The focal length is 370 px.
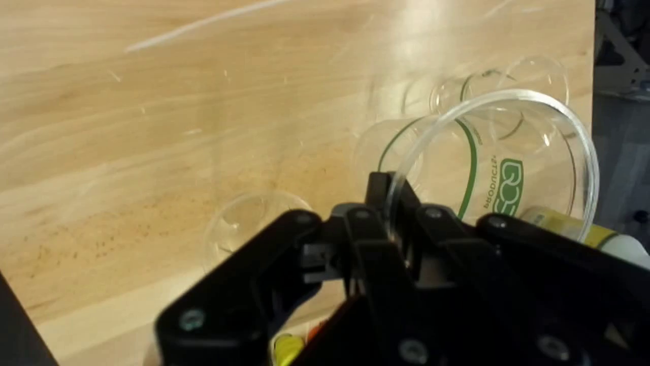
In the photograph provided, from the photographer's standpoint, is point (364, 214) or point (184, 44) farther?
point (184, 44)

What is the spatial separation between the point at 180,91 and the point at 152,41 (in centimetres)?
4.7

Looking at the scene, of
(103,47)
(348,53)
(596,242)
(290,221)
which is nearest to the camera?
(290,221)

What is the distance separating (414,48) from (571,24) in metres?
0.222

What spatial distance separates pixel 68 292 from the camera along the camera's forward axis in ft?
1.114

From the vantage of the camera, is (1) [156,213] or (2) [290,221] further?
(1) [156,213]

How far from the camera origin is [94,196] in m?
0.330

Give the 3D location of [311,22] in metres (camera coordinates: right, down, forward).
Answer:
(-0.015, -0.159, 0.367)

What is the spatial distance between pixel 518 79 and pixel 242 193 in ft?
1.162

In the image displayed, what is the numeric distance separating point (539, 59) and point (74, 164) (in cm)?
51.0

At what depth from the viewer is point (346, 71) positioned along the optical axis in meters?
0.379

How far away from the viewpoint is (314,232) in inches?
4.50

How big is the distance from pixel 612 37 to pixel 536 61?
5.617ft

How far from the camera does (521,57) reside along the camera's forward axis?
0.444 metres

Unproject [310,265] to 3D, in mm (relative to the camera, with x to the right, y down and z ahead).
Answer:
(-5, 25, 117)

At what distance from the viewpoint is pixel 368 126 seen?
1.295 ft

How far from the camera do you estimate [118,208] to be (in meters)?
0.337

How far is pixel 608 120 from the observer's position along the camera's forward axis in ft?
6.758

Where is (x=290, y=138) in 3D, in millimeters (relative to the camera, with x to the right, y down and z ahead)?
(-36, -46, 372)

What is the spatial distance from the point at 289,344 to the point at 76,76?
0.335 metres

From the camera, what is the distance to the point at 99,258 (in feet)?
1.122

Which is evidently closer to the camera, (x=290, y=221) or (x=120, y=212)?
(x=290, y=221)

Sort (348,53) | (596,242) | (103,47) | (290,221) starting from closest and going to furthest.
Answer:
(290,221), (103,47), (348,53), (596,242)
